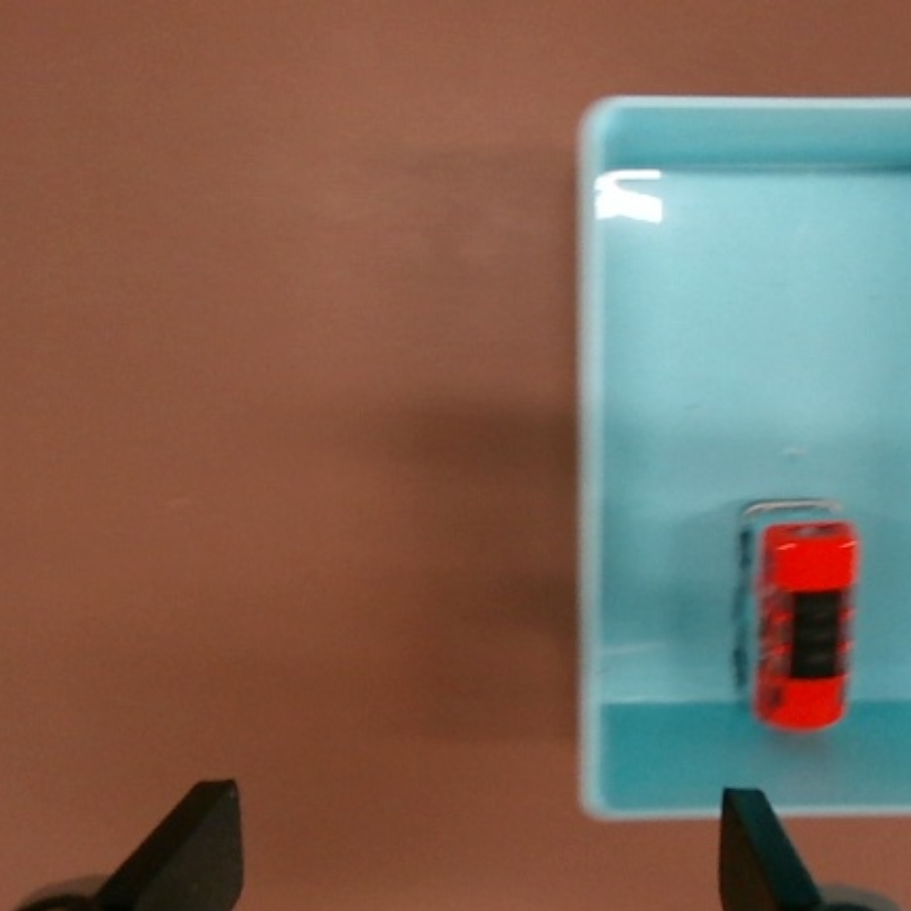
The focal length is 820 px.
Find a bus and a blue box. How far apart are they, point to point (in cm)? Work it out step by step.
Bus: at (806, 622), depth ≈ 42.3 cm
Blue box: at (590, 637), depth ≈ 38.5 cm
Offset in the image plane ≈ 11.4 cm
Depth offset = 42.3 − 38.5 = 3.8 cm
Straight-line distance = √(offset in the image plane² + depth offset²) = √(11.4² + 3.8²) = 12.0 cm
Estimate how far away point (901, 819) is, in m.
0.508
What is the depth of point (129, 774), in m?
0.493
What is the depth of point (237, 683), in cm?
48.0
